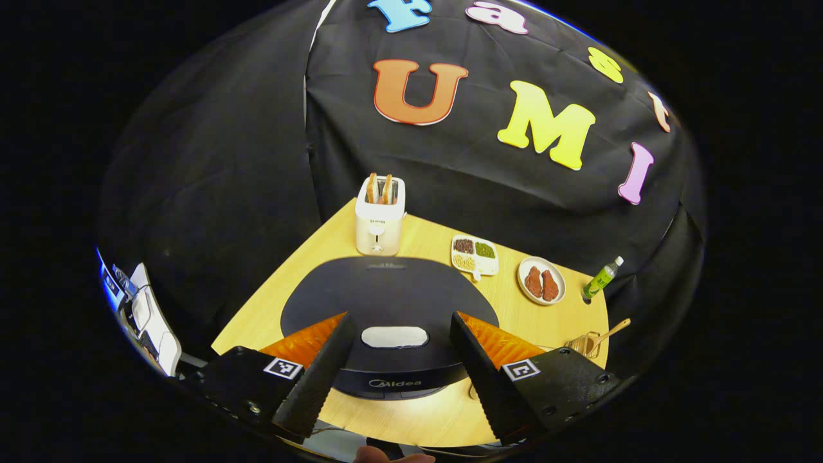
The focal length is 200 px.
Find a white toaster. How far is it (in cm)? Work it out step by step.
Pixel: (379, 215)
Edges: (355, 216), (403, 216)
Apparent size = 403 − 355 = 48 px
Real size ≈ 10.6 cm
Distance = focal length × real size ÷ apparent size = 200 × 10.6 ÷ 48 = 44.2 cm
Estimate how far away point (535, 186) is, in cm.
61.1
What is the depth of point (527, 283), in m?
0.495
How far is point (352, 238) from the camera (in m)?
0.574
